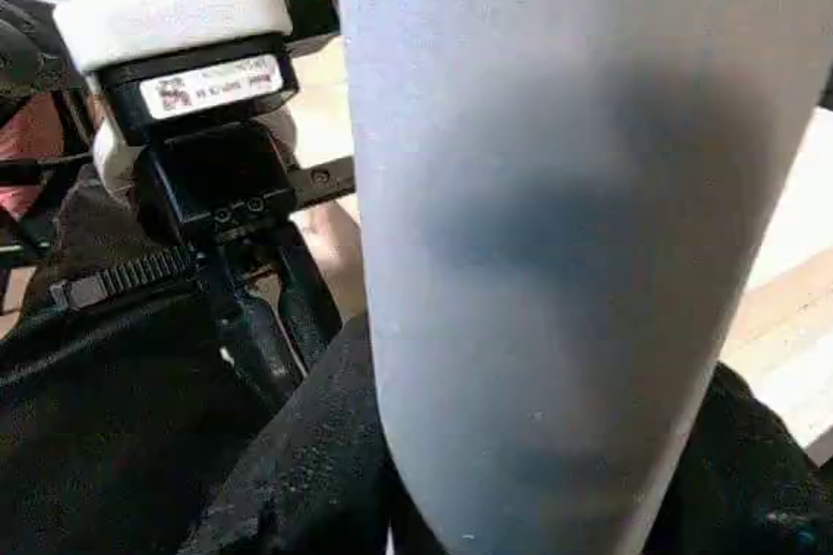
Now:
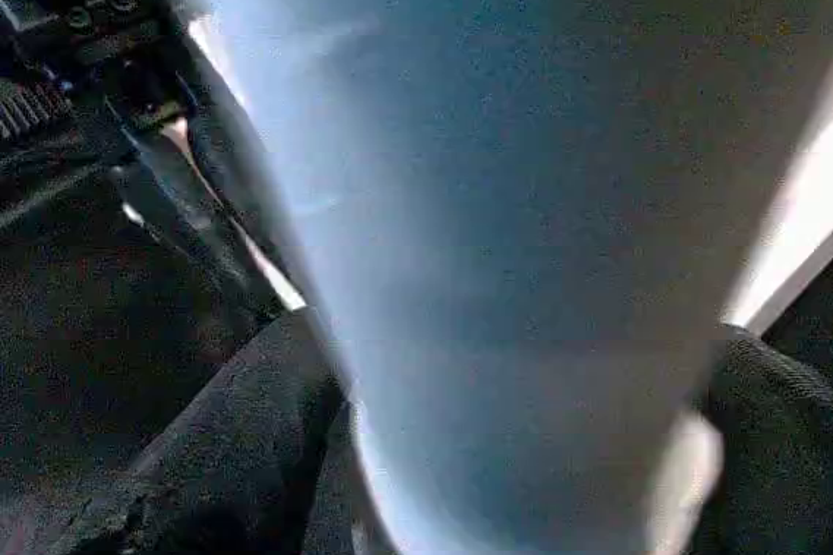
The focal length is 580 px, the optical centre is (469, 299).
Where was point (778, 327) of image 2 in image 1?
hidden
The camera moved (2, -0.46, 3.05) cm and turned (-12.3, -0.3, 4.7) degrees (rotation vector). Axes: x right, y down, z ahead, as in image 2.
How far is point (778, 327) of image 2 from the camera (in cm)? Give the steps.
In image 1: hidden, so can't triangulate
Estimated depth ≈ 18.1 cm
